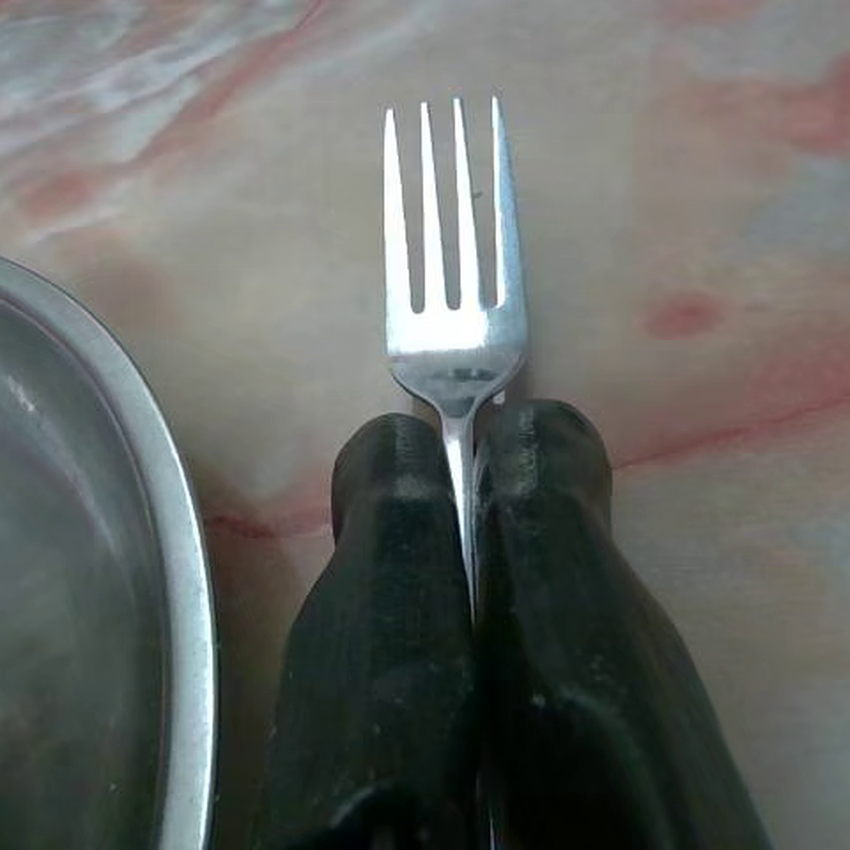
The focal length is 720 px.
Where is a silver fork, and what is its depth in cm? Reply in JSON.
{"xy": [454, 358], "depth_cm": 12.1}
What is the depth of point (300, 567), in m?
0.113
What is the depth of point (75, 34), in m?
0.230
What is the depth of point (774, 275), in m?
0.131
